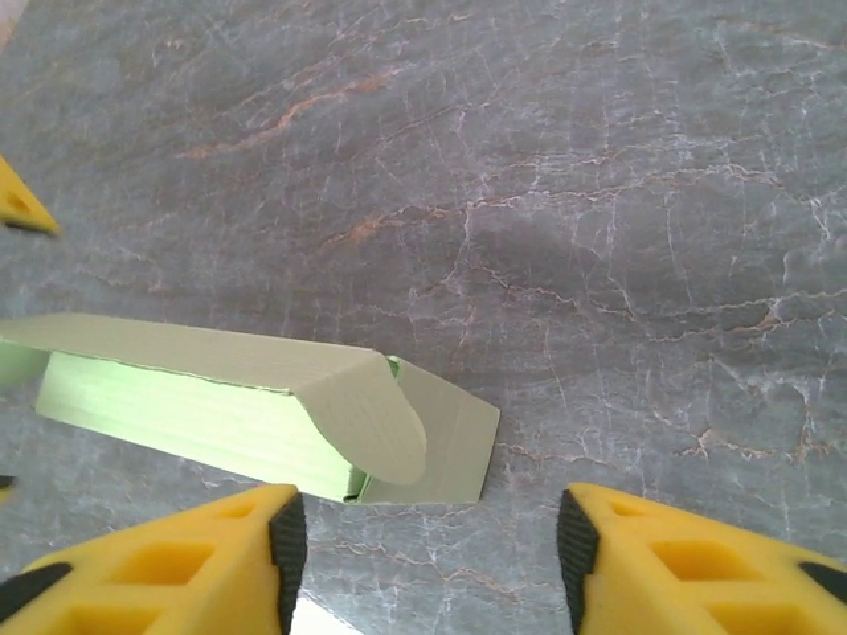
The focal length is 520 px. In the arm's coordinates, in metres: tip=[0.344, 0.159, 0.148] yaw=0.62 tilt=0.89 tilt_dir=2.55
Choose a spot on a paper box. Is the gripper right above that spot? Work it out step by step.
Paper box: pixel (351, 423)
Going straight down, the gripper lands at: (561, 505)
Error right in the image ~ -0.023 m
Error up in the image ~ 0.018 m
Image right, in the arm's axes = (cos(yaw), sin(yaw)) = (cos(0.62), sin(0.62)) = (0.814, 0.581)
Image up, in the arm's axes = (-sin(yaw), cos(yaw)) = (-0.581, 0.814)
Move = error right * image right + error up * image up = -0.023 * (0.814, 0.581) + 0.018 * (-0.581, 0.814) = (-0.029, 0.001) m
Goal = tip + move = (0.344, 0.159) + (-0.029, 0.001) = (0.315, 0.160) m
Distance to move = sqrt((-0.029)**2 + 0.001**2) = 0.029 m
Lined up (within 0.02 m)? 0.029 >= 0.02, so no
